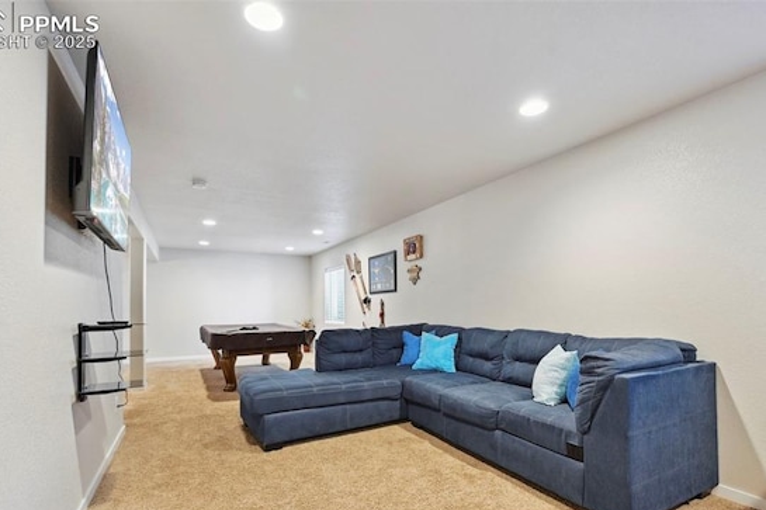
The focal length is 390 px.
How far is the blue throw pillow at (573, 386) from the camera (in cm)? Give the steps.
Edge pixels: (578, 356), (569, 406)
True size ≈ 32.8 cm
Size in the image = √((578 - 569)² + (406 - 356)²) = 51 px
Distance from the camera = focal length · true size / size in the image = 390 · 32.8 / 51 = 250.8 cm
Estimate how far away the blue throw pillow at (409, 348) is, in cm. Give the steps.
Edge pixels: (411, 332), (407, 366)
True size ≈ 38.3 cm
Size in the image = √((411 - 407)² + (366 - 332)²) = 34 px
Distance from the camera = focal length · true size / size in the image = 390 · 38.3 / 34 = 439.3 cm
